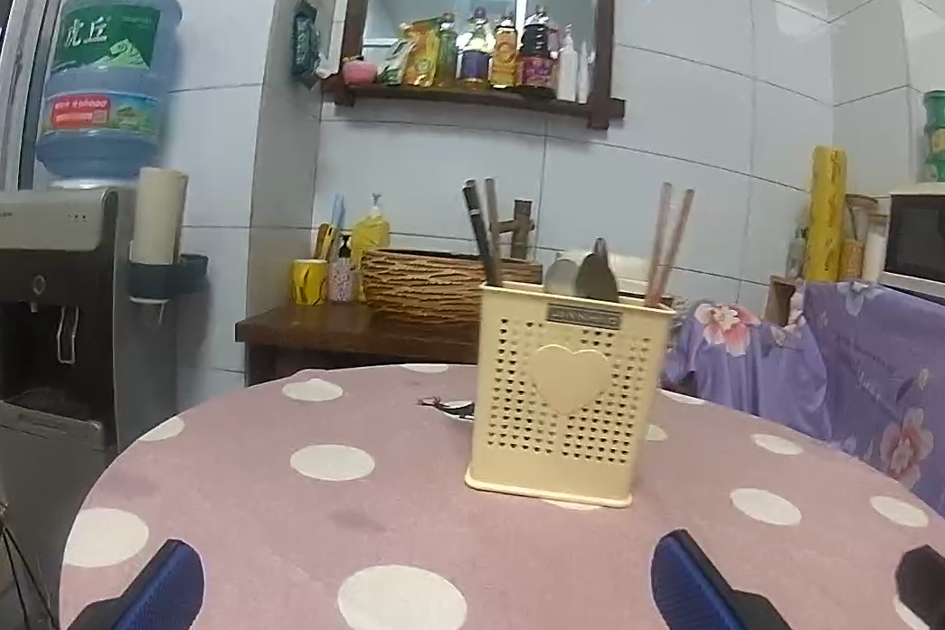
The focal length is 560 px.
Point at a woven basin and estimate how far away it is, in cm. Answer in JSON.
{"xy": [409, 286], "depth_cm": 103.6}
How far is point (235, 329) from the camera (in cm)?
103.1
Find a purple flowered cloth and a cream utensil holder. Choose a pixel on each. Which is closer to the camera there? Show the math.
Purple flowered cloth: at (841, 383), depth ≈ 95.9 cm
Cream utensil holder: at (564, 367), depth ≈ 38.8 cm
Compare the depths: 38.8 < 95.9
Answer: cream utensil holder
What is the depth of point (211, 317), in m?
1.10
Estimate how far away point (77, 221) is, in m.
0.77
